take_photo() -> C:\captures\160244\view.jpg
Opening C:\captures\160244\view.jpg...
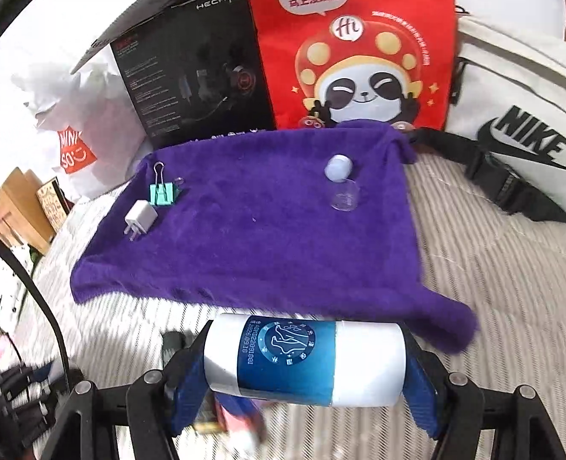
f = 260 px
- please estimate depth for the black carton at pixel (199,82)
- 11.9 in
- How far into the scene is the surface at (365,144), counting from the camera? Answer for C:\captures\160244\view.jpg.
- 10.8 in
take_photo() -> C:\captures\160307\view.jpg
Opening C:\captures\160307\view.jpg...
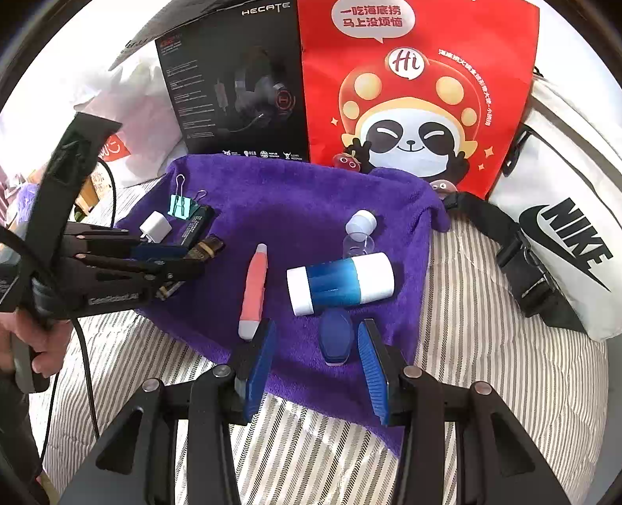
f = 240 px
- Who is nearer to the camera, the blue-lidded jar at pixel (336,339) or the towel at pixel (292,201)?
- the blue-lidded jar
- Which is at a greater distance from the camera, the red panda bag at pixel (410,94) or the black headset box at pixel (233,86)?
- the black headset box
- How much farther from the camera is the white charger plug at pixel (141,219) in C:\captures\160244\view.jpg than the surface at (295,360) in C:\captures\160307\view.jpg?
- 4.2 in
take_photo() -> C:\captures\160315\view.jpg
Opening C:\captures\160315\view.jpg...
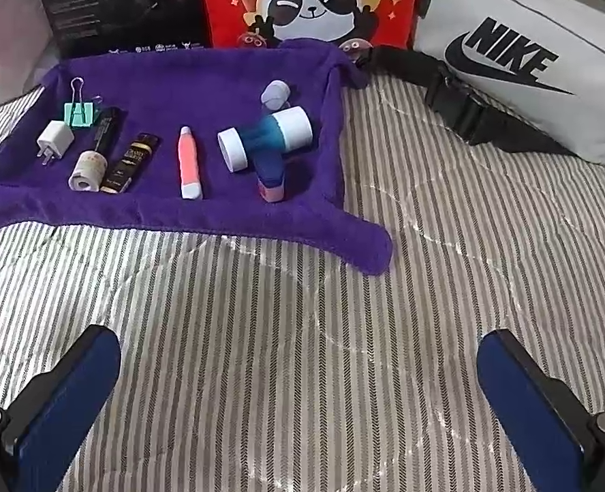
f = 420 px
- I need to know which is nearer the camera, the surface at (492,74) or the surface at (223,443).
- the surface at (223,443)
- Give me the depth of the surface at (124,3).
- 15.4 in
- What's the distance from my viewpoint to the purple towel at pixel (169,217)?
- 12.1 in
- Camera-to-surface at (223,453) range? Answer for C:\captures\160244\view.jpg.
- 4.9 in
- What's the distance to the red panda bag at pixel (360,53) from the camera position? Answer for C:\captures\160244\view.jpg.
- 9.4 in
